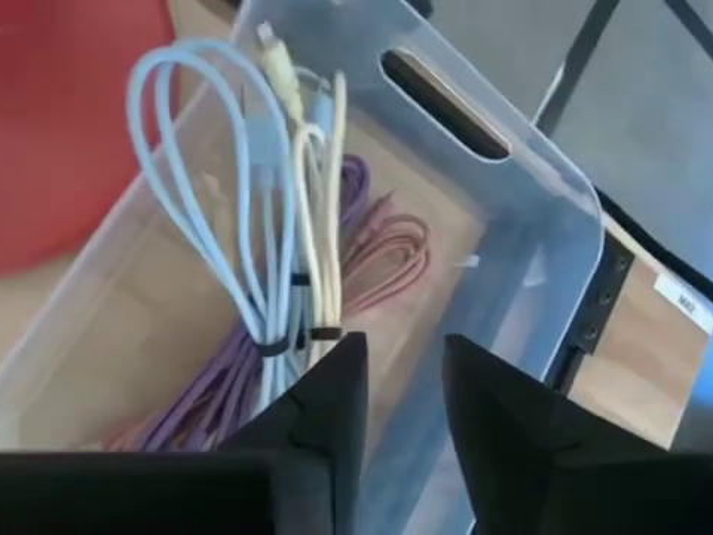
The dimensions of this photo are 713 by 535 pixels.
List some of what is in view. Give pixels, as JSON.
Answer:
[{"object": "clear bin", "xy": [547, 223]}]

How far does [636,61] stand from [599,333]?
155.9 cm

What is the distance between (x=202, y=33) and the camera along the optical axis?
183 mm

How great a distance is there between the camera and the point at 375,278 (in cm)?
20.3

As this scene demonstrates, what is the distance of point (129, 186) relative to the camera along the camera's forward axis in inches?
5.94

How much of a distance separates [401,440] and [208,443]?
0.078m

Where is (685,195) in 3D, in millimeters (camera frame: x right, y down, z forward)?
(1068, -234, 1550)

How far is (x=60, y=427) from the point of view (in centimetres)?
16.6

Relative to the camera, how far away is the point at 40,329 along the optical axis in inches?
6.43

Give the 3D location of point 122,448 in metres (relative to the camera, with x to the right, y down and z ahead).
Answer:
(-0.082, 0.063, 0.169)

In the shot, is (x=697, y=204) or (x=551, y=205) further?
(x=697, y=204)

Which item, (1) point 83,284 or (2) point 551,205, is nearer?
(1) point 83,284

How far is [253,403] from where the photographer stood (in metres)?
0.178

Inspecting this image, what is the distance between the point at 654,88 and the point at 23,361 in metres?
1.781

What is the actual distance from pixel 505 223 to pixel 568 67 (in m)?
1.353

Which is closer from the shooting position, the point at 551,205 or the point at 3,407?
the point at 3,407

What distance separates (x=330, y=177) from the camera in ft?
0.532

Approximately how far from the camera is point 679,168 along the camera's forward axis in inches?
60.43
